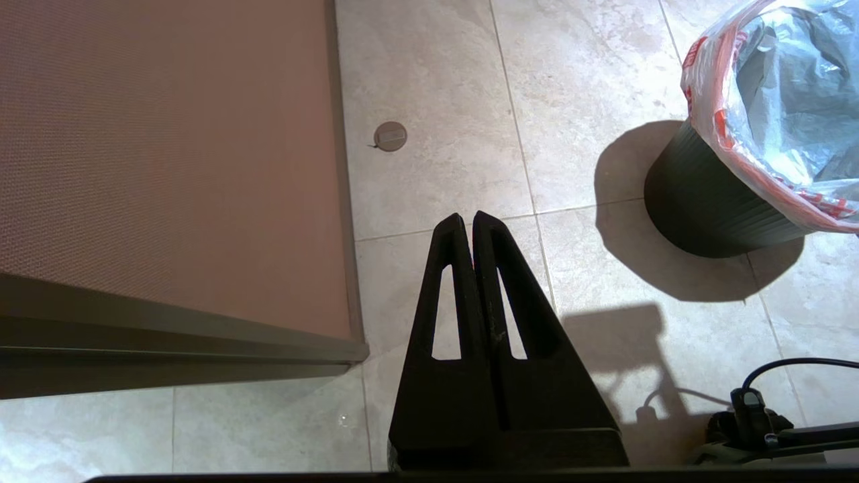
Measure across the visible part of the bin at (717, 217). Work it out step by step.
Actual size ≈ 17.7 cm
Edges: (656, 160), (752, 250)
Size in pixels = √((752 − 656)² + (250 − 160)²) = 132 px
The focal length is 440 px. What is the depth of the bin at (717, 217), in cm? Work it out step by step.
Distance from the camera = focal length × actual size ÷ size in pixels = 440 × 17.7 ÷ 132 = 59.0 cm
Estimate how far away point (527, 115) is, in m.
0.779
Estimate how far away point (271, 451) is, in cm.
63.7
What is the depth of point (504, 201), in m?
0.732
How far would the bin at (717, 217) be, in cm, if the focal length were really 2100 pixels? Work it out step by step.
Distance from the camera = focal length × actual size ÷ size in pixels = 2100 × 17.7 ÷ 132 = 281.6 cm
